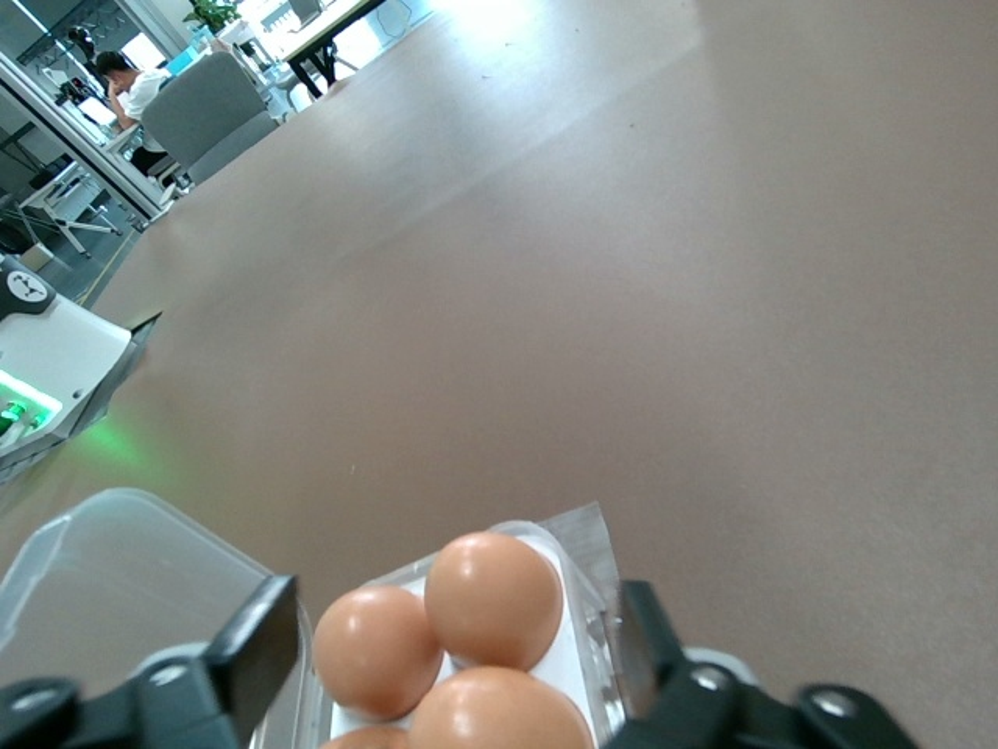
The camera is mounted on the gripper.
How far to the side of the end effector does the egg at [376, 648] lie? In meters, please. Approximately 0.027 meters left.
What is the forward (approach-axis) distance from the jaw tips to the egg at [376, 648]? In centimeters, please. About 1.4 centimeters, forward only.
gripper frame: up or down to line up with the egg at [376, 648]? You'd move down.
